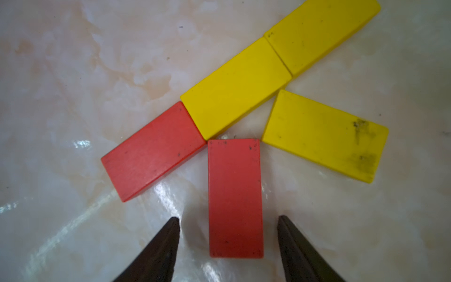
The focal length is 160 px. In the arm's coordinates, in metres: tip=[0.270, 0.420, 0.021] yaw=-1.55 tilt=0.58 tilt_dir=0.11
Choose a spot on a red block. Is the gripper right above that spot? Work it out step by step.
Red block: at (235, 219)
Going straight down, the gripper lands at: (226, 226)
Error right in the image ~ 0.005 m
Error up in the image ~ 0.008 m
Image right, in the arm's axes = (cos(yaw), sin(yaw)) = (cos(-1.55), sin(-1.55)) = (0.021, -1.000)
Image up, in the arm's axes = (-sin(yaw), cos(yaw)) = (1.000, 0.021)
Move = error right * image right + error up * image up = 0.005 * (0.021, -1.000) + 0.008 * (1.000, 0.021) = (0.008, -0.005) m
New position = tip + move = (0.270, 0.420) + (0.008, -0.005) = (0.278, 0.415) m
Length of the move = sqrt(0.008**2 + (-0.005)**2) = 0.009 m
Lined up (within 0.02 m)? 0.009 < 0.02, so yes
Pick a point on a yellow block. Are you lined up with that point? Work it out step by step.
Yellow block: at (310, 129)
Going straight down, the gripper lands at: (226, 226)
Error right in the image ~ 0.050 m
Error up in the image ~ 0.054 m
Image right, in the arm's axes = (cos(yaw), sin(yaw)) = (cos(-1.55), sin(-1.55)) = (0.021, -1.000)
Image up, in the arm's axes = (-sin(yaw), cos(yaw)) = (1.000, 0.021)
Move = error right * image right + error up * image up = 0.050 * (0.021, -1.000) + 0.054 * (1.000, 0.021) = (0.055, -0.049) m
New position = tip + move = (0.270, 0.420) + (0.055, -0.049) = (0.325, 0.371) m
Length of the move = sqrt(0.055**2 + (-0.049)**2) = 0.074 m
Lined up (within 0.02 m)? 0.074 >= 0.02, so no
